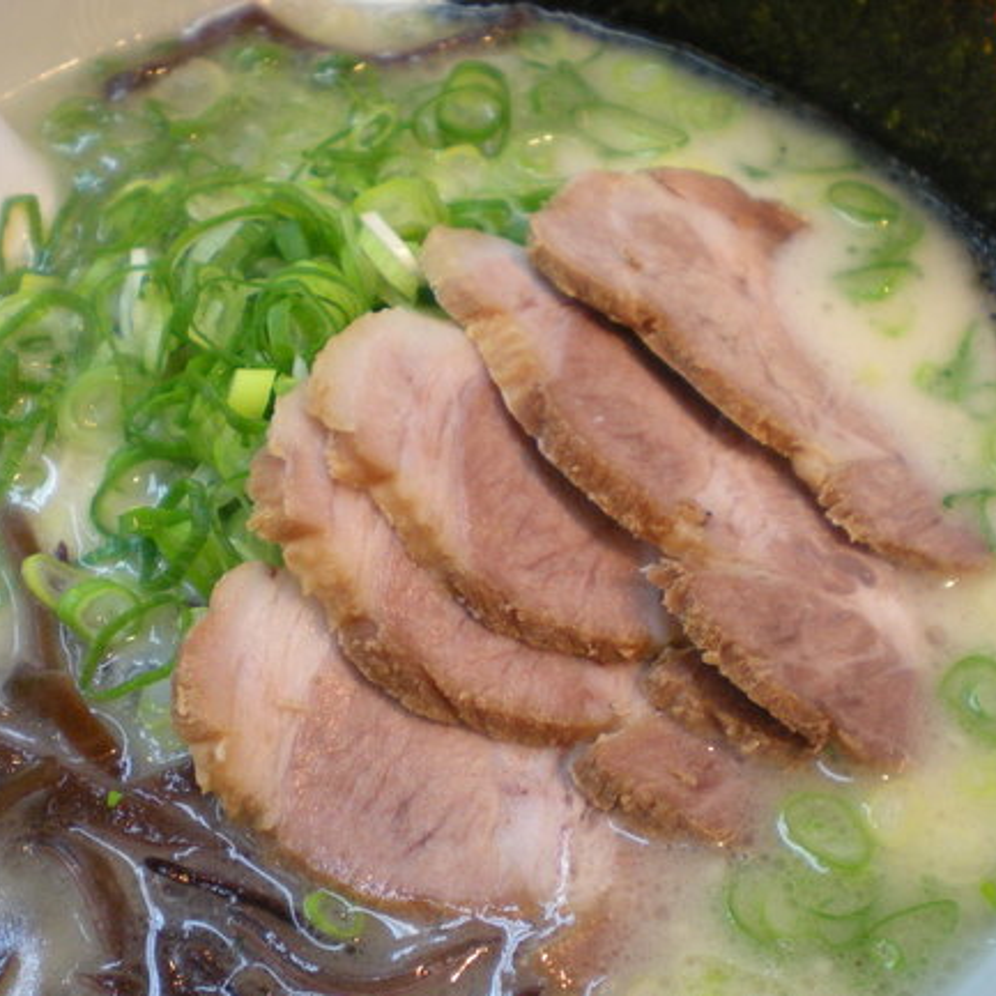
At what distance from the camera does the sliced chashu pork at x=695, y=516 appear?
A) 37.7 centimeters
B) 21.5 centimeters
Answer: B) 21.5 centimeters
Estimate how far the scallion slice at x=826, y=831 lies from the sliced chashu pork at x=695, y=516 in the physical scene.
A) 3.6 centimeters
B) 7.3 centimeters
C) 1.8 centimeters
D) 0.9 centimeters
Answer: A) 3.6 centimeters
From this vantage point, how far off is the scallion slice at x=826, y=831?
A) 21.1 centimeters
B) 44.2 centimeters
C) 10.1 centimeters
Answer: A) 21.1 centimeters
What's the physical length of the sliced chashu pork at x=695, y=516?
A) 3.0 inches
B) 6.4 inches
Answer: A) 3.0 inches
